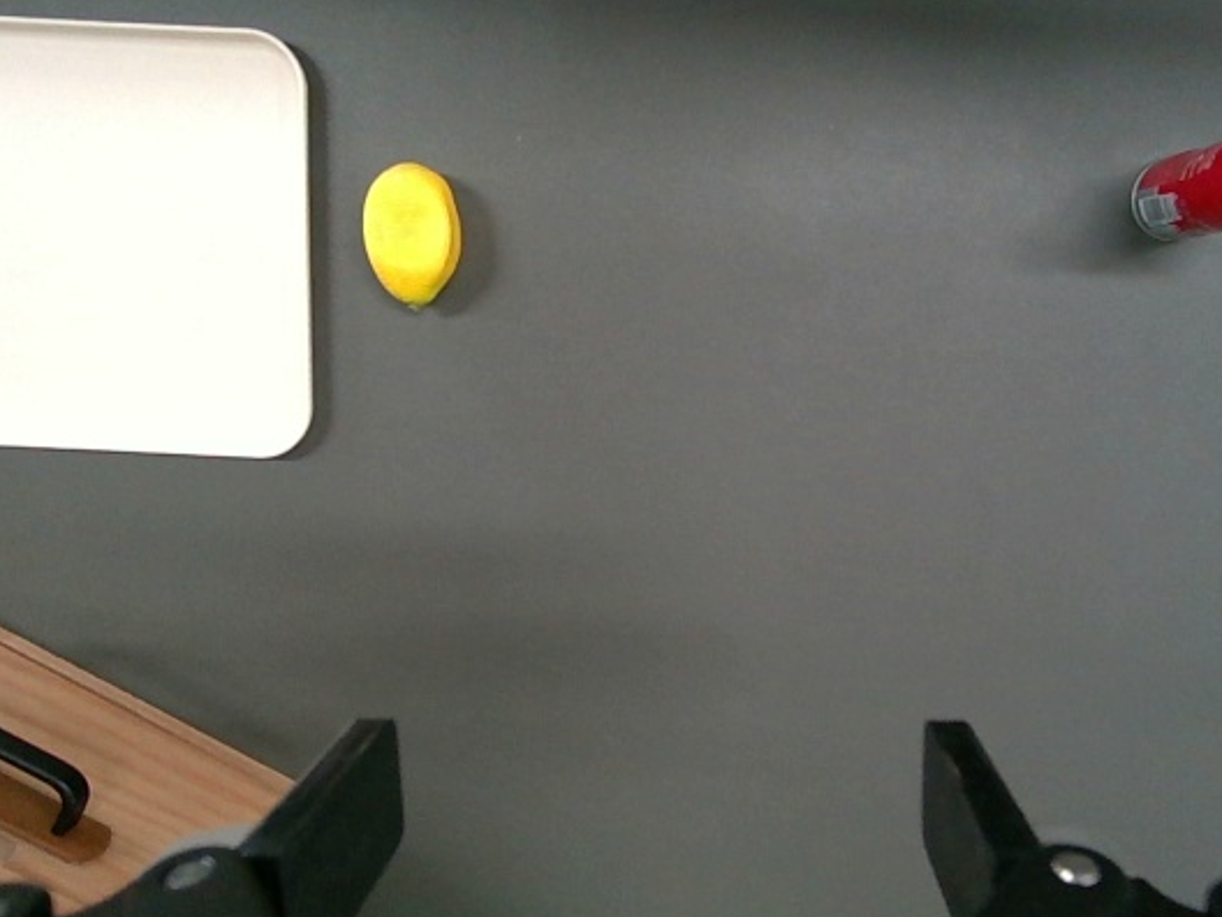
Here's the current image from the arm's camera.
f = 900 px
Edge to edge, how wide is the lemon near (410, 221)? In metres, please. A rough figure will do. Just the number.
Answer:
0.06
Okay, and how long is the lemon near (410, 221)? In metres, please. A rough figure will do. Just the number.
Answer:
0.09
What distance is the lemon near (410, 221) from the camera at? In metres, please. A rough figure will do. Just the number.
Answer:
0.53
